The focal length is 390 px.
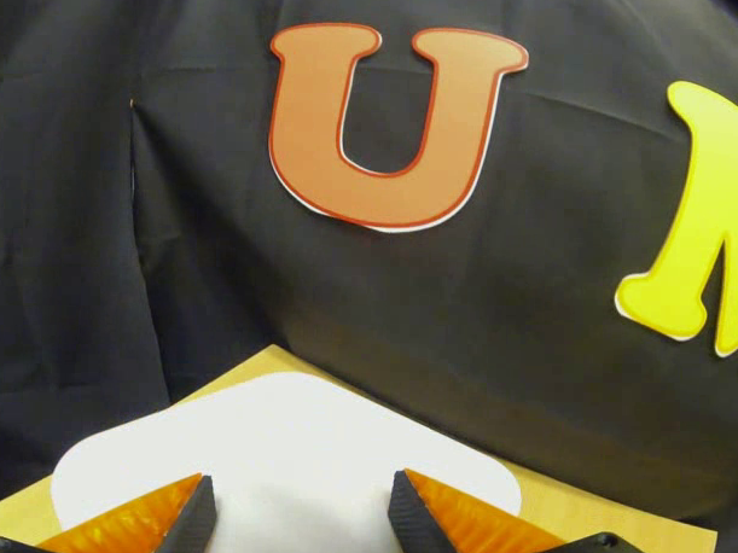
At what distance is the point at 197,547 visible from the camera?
0.090m

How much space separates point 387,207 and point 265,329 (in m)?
0.300

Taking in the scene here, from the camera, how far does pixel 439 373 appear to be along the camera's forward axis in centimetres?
44.4

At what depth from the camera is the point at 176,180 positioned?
1.735 feet

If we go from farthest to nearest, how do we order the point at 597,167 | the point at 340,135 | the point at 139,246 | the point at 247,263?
1. the point at 139,246
2. the point at 247,263
3. the point at 340,135
4. the point at 597,167

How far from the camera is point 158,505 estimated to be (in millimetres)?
94

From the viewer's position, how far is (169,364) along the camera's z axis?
0.705 metres

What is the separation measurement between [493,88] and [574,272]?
217mm

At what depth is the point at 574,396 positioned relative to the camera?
0.373m

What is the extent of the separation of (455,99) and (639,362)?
1.163 ft

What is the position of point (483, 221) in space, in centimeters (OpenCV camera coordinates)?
(11.6, -6.4, 37.4)

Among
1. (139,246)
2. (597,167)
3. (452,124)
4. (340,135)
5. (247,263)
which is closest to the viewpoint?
(597,167)

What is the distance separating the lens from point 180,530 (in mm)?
82

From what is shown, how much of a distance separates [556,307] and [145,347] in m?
0.731

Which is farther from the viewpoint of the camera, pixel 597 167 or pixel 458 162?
pixel 458 162

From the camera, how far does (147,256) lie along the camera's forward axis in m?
0.609

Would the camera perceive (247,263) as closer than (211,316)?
Yes

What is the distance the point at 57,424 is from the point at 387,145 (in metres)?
0.891

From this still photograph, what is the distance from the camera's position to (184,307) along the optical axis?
2.086ft

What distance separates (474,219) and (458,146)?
84mm

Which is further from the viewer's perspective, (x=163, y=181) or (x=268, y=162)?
(x=163, y=181)

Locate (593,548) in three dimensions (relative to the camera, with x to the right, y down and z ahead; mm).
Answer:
(63, 74, 63)

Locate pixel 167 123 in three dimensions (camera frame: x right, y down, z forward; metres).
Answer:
(-0.291, -0.278, 0.491)
